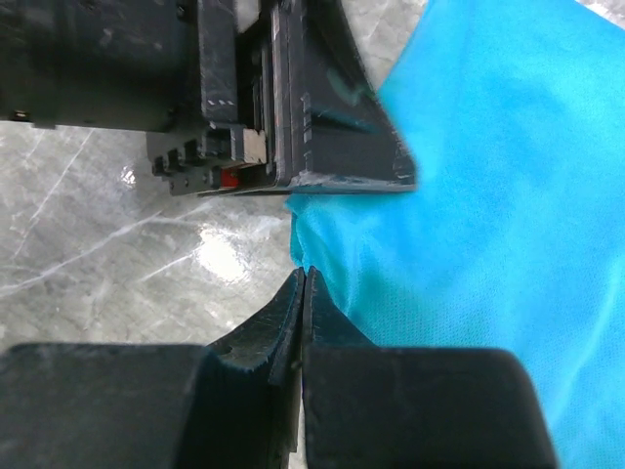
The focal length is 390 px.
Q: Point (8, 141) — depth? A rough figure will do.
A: 220 millimetres
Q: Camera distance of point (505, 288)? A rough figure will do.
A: 189 millimetres
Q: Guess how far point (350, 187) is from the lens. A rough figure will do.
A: 149 millimetres
